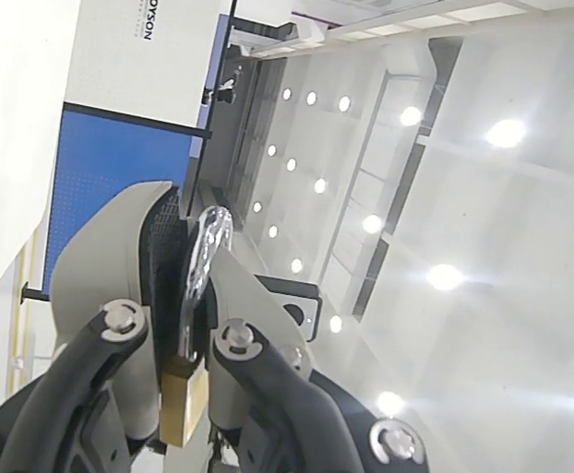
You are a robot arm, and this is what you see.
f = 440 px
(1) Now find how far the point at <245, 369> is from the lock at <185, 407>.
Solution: Approx. 4.5 centimetres
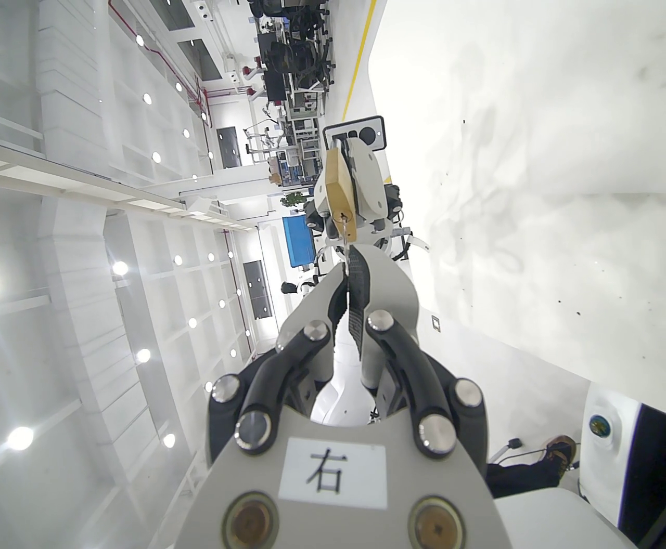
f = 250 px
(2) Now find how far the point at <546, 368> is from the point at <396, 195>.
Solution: Approx. 131.2 centimetres
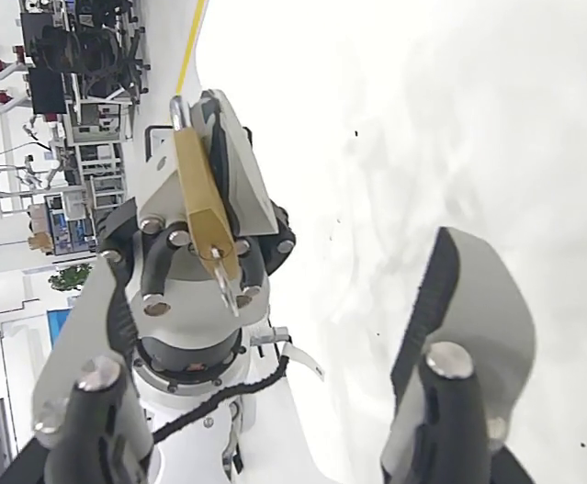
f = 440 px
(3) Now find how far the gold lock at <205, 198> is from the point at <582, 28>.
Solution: Approx. 17.2 centimetres
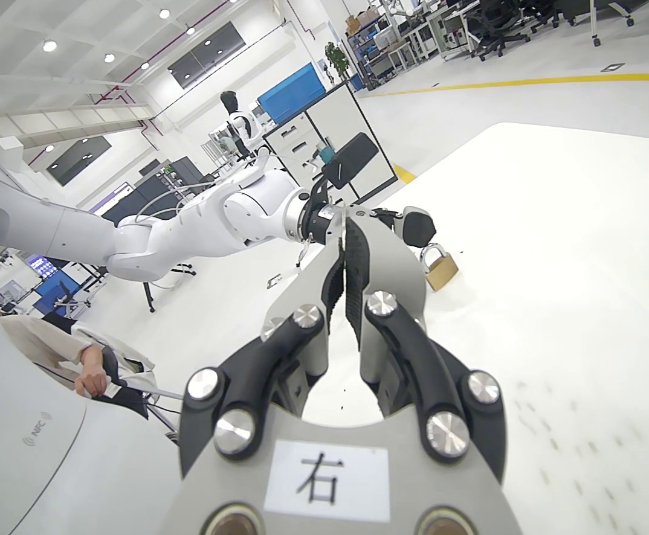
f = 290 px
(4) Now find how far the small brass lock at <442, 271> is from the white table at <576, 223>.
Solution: Approx. 16.0 centimetres
